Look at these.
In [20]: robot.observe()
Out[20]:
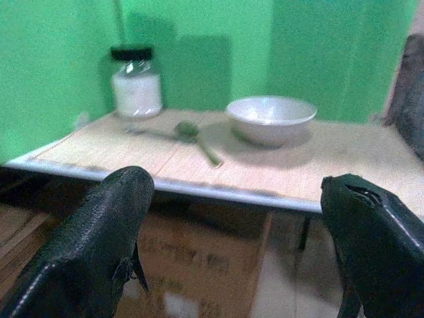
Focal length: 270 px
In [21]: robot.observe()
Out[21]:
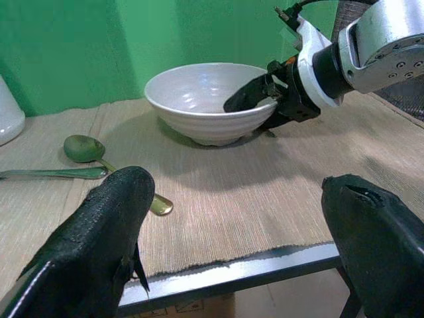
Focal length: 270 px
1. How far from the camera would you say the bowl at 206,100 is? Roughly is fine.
The bowl at 206,100 sits about 36 cm away.
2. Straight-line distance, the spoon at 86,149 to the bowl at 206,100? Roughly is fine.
Roughly 16 cm in a straight line.
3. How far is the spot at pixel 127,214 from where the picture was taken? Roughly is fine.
Roughly 8 cm.
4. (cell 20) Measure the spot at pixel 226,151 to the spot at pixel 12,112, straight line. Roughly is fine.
roughly 36 cm
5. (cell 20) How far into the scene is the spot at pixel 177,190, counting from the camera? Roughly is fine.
Its depth is about 37 cm.
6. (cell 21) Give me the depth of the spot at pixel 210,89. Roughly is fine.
About 36 cm from the camera.
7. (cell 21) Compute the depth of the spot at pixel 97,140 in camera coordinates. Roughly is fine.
Estimated at 33 cm.
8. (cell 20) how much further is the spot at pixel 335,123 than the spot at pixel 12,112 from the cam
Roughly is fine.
Something like 15 cm.
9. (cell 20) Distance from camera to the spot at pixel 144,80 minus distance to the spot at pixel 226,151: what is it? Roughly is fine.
Just about 12 cm.
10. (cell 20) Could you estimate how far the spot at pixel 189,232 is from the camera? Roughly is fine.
Roughly 59 cm.
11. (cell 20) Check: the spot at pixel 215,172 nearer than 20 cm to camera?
No.
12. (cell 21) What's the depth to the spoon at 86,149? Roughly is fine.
The depth is 31 cm.
